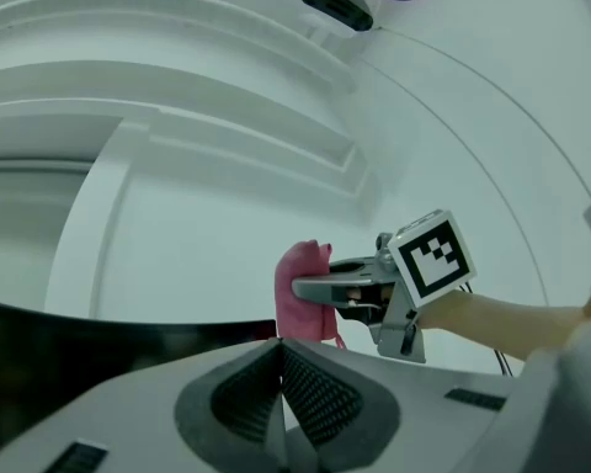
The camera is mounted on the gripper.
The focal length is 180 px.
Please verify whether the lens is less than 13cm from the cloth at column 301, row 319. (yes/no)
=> No
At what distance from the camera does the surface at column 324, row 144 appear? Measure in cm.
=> 86.7cm
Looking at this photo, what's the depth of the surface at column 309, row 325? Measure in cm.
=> 22.3cm
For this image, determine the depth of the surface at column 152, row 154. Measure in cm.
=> 39.1cm
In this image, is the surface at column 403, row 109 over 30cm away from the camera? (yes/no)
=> Yes
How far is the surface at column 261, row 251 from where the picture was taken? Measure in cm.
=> 45.0cm
